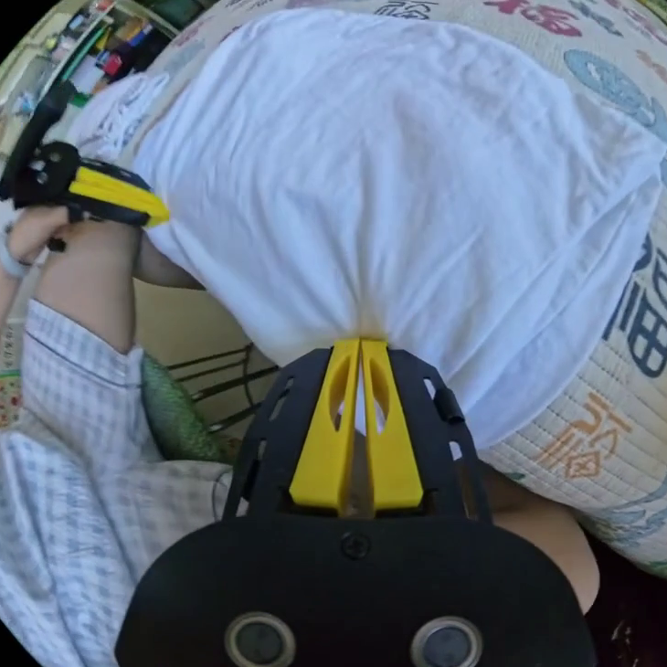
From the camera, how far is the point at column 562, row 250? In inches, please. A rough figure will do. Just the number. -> 4
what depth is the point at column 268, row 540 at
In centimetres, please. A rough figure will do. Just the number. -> 4
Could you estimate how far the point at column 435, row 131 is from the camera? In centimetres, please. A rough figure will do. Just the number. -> 11
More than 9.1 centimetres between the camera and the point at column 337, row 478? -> Nope.
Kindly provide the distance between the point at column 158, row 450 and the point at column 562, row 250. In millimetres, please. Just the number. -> 362
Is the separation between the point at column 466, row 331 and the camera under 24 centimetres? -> Yep.
